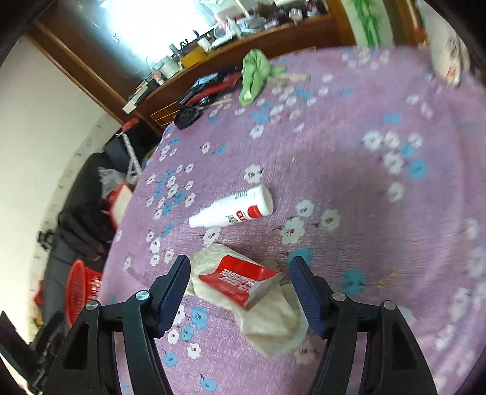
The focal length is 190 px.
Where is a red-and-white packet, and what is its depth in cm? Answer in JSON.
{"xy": [240, 281], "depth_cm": 13.1}
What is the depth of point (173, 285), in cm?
8.4
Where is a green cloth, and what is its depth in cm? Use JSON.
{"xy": [255, 76], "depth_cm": 30.9}
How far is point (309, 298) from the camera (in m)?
0.078
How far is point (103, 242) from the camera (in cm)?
78.3
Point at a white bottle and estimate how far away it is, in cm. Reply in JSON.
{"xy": [234, 210], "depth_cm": 17.8}
